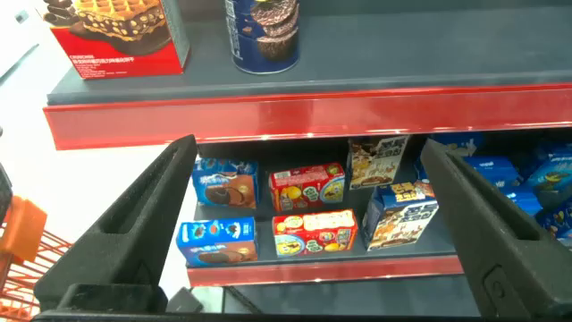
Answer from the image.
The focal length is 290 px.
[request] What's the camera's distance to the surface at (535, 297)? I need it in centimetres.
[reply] Approx. 6.6 cm.
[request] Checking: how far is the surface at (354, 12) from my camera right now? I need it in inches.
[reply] Approx. 13.1 in.
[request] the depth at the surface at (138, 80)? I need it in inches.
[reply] Approx. 10.2 in.
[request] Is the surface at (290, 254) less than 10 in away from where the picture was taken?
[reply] Nope.
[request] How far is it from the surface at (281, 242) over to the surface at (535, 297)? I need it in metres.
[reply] Approx. 0.463 m.
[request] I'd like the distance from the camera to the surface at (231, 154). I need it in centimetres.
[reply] Approx. 59.0 cm.
